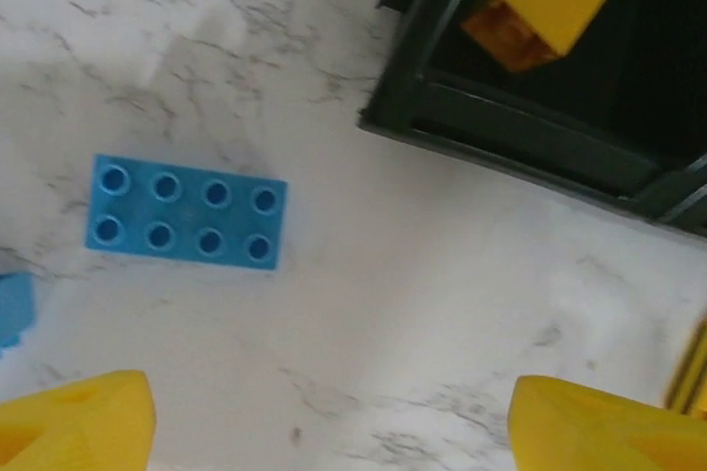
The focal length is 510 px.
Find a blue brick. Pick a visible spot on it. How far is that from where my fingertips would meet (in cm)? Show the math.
Where the fingertips would meet: pixel (331, 400), depth ≈ 9.5 cm
Blue brick: pixel (152, 210), depth ≈ 16.4 cm
Forward = object depth - fingertip depth = 16.4 - 9.5 = 6.9 cm
Right of the fingertips ≈ -5.8 cm
Down from the fingertips ≈ -4.1 cm
Distance = √(forward² + right² + down²) = √(6.9² + (-5.8)² + (-4.1)²) = 9.9 cm
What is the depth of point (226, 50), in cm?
18.5
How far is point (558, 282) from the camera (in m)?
0.219
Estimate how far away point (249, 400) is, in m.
0.195
